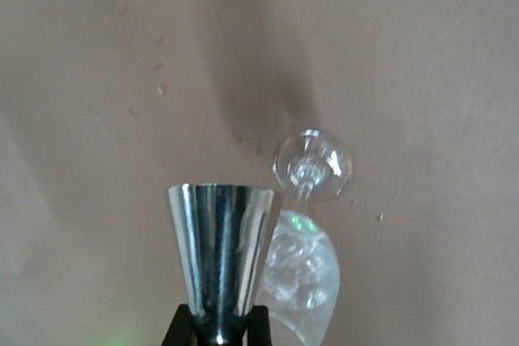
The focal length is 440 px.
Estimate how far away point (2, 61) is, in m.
0.418
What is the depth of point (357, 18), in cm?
31.3
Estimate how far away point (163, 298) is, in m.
0.540
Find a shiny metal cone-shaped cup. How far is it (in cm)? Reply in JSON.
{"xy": [224, 223], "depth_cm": 13.3}
